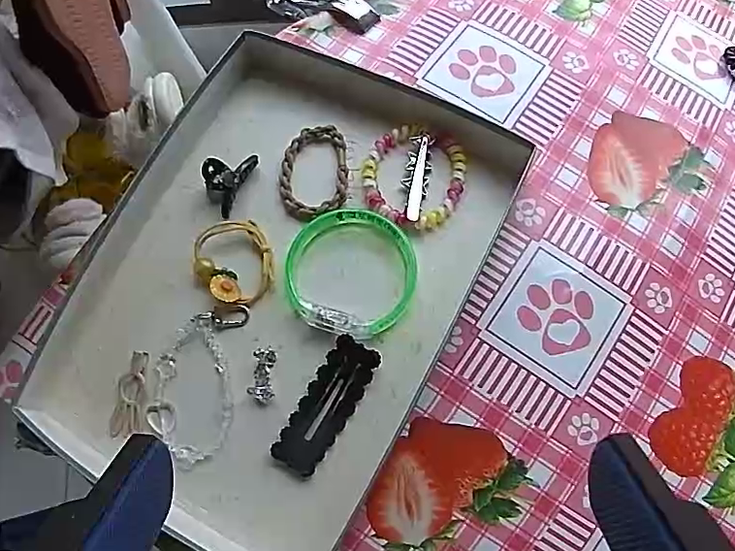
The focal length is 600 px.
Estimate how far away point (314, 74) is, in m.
0.381
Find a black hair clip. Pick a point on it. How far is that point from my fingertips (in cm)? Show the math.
Where the fingertips would meet: pixel (383, 447), depth ≈ 12.9 cm
Black hair clip: pixel (327, 405), depth ≈ 33.3 cm
Forward = object depth - fingertip depth = 33.3 - 12.9 = 20.4 cm
Right of the fingertips ≈ -3.0 cm
Down from the fingertips ≈ 3.3 cm
Distance = √(forward² + right² + down²) = √(20.4² + (-3.0)² + 3.3²) = 20.9 cm
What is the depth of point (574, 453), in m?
0.324
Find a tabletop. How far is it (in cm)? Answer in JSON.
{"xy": [734, 224], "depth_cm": 35.6}
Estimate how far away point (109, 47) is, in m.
0.559
